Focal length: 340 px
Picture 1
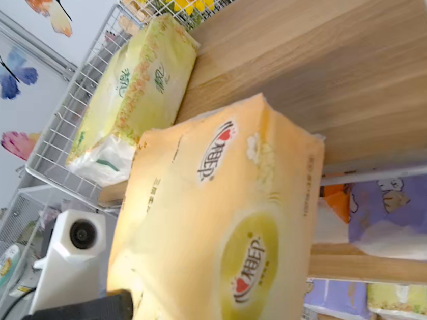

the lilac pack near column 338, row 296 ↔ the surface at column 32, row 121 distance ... 73.5 centimeters
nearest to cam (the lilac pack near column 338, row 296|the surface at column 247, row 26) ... the surface at column 247, row 26
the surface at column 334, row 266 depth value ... 30.5 centimeters
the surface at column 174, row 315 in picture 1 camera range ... 12.4 centimeters
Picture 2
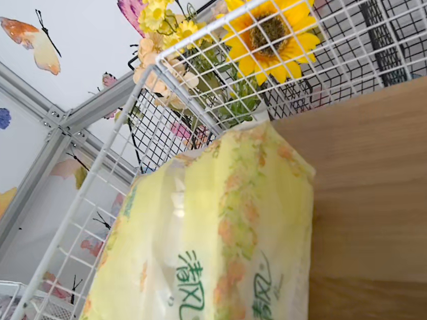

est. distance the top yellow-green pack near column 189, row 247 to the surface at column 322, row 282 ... 6.0 centimeters
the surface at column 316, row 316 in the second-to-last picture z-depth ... 54.2 centimeters
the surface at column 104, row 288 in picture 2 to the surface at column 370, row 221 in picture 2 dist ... 11.1 centimeters
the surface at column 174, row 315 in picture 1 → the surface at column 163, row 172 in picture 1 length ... 7.0 centimeters
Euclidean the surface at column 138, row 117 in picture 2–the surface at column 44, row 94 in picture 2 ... 18.8 centimeters
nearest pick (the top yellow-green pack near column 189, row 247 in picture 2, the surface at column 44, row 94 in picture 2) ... the top yellow-green pack near column 189, row 247 in picture 2
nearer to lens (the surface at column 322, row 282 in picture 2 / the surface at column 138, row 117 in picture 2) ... the surface at column 322, row 282 in picture 2
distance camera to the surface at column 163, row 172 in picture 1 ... 17.5 centimeters
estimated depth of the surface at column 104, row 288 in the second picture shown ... 13.7 centimeters
